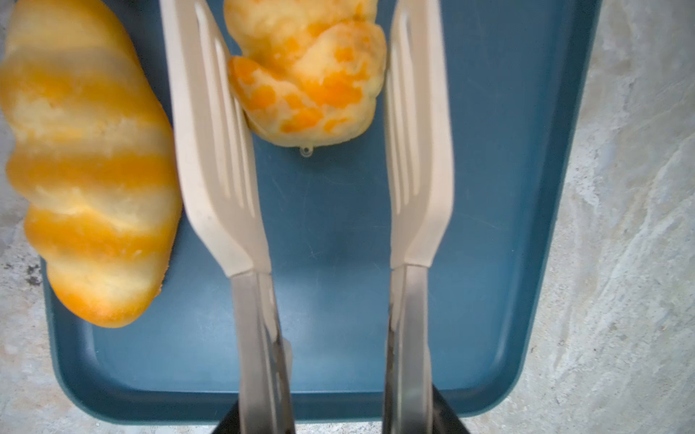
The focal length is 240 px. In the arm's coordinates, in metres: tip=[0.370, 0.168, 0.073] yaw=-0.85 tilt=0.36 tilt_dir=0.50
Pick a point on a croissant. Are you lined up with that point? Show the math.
Croissant: at (92, 161)
Going straight down, the gripper lands at: (324, 311)
Offset right in the image ≈ -0.089 m
Offset up in the image ≈ 0.076 m
Image right, in the arm's axes = (cos(yaw), sin(yaw)) = (cos(-0.85), sin(-0.85)) = (0.660, -0.751)
Image up, in the arm's axes = (-sin(yaw), cos(yaw)) = (0.751, 0.660)
Move = offset right * image right + offset up * image up = -0.089 * (0.660, -0.751) + 0.076 * (0.751, 0.660) = (-0.002, 0.117) m
New position = tip + move = (0.370, 0.168) + (-0.002, 0.117) = (0.368, 0.285) m
Distance to move = sqrt((-0.002)^2 + 0.117^2) = 0.117 m
Lined up (within 0.02 m)? 0.117 >= 0.02, so no
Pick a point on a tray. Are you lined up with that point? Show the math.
Tray: at (155, 371)
Going straight down, the gripper lands at: (324, 311)
Offset right in the image ≈ -0.101 m
Offset up in the image ≈ -0.031 m
Image right, in the arm's axes = (cos(yaw), sin(yaw)) = (cos(-0.85), sin(-0.85)) = (0.660, -0.751)
Image up, in the arm's axes = (-sin(yaw), cos(yaw)) = (0.751, 0.660)
Move = offset right * image right + offset up * image up = -0.101 * (0.660, -0.751) + (-0.031) * (0.751, 0.660) = (-0.090, 0.055) m
New position = tip + move = (0.370, 0.168) + (-0.090, 0.055) = (0.280, 0.223) m
Distance to move = sqrt((-0.090)^2 + 0.055^2) = 0.105 m
Lined up (within 0.02 m)? 0.105 >= 0.02, so no
